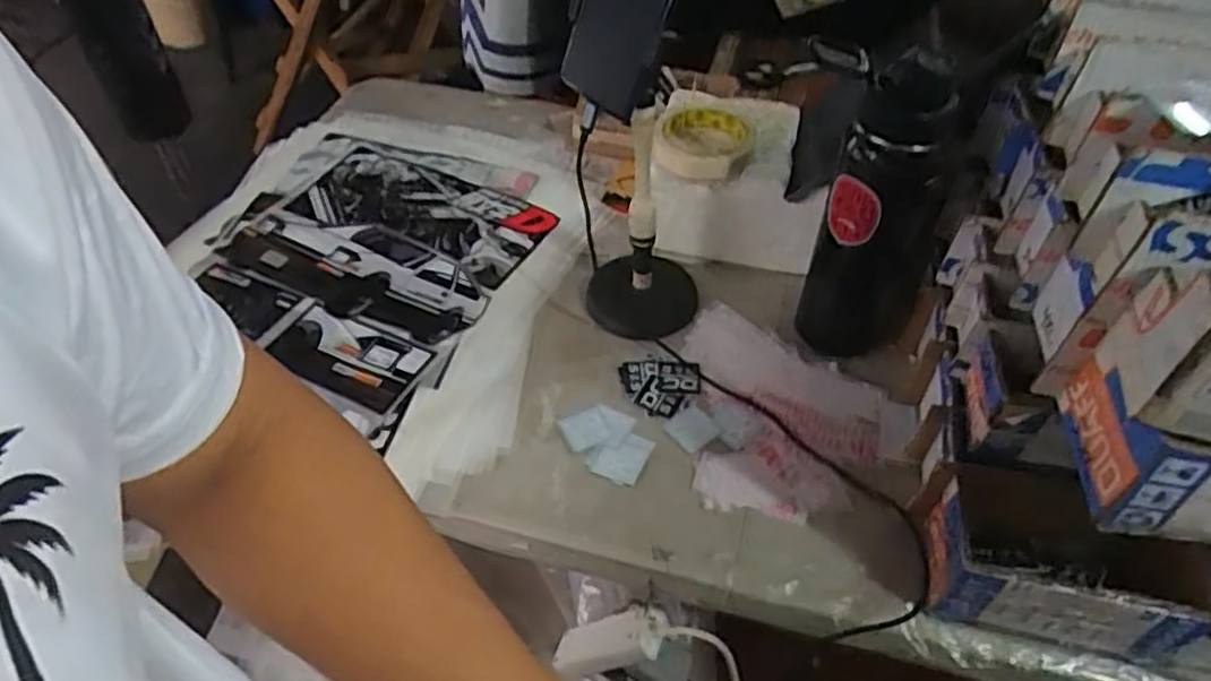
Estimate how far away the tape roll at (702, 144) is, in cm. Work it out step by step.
Edges: (653, 142), (754, 142)
Real span ≈ 9.7 cm
Apparent span = 754 − 653 = 101 px
Focal length ≈ 780 px
Depth = focal length × real span ÷ apparent span = 780 × 9.7 ÷ 101 = 74.9 cm
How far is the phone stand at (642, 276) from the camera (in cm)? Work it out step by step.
Edges: (634, 112), (684, 328)
Real span ≈ 19.5 cm
Apparent span = √((684 − 634)² + (328 − 112)²) = 222 px
Depth = focal length × real span ÷ apparent span = 780 × 19.5 ÷ 222 = 68.5 cm
